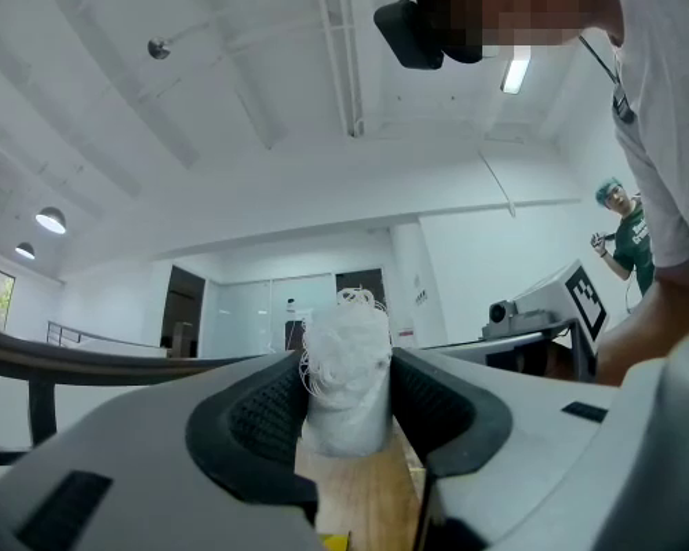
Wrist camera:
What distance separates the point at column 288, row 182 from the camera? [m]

The depth is 2.450 m.

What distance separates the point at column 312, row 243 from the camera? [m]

The depth is 4.393 m.

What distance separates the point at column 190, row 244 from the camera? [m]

The depth is 2.402 m.

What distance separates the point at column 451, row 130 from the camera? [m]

The depth is 2.367 m.

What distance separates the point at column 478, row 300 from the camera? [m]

The depth is 1.788 m.

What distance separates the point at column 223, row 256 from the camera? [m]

The depth is 4.489 m.

